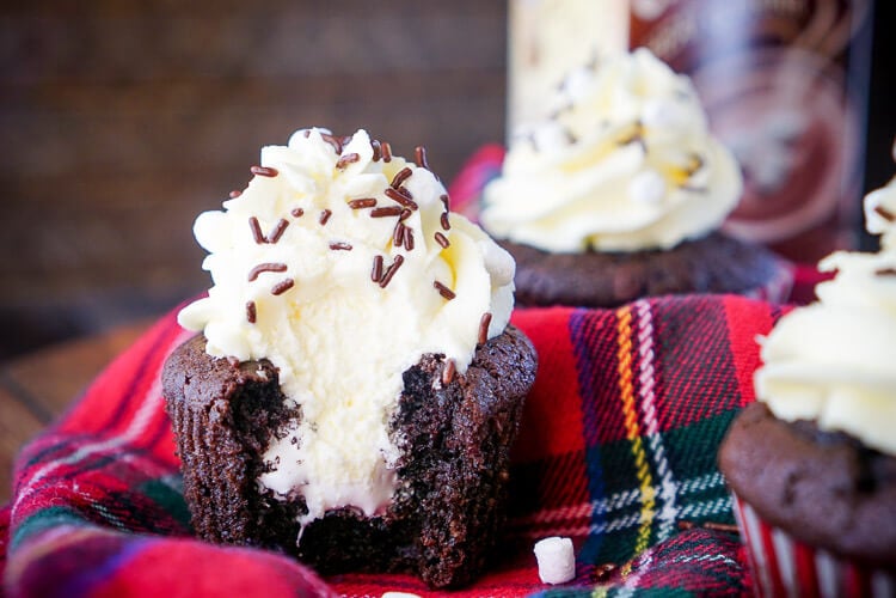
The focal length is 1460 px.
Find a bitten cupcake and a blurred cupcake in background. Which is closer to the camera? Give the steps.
Bitten cupcake: at (349, 368), depth ≈ 26.8 cm
Blurred cupcake in background: at (624, 196), depth ≈ 35.9 cm
Compare the depths: 26.8 < 35.9
Answer: bitten cupcake
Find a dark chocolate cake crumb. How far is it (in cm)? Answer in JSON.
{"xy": [428, 463], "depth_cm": 27.1}
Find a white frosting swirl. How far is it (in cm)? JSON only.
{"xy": [344, 305], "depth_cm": 26.8}
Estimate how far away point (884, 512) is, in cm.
22.0
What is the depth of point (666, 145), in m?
0.363
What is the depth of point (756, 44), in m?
0.454
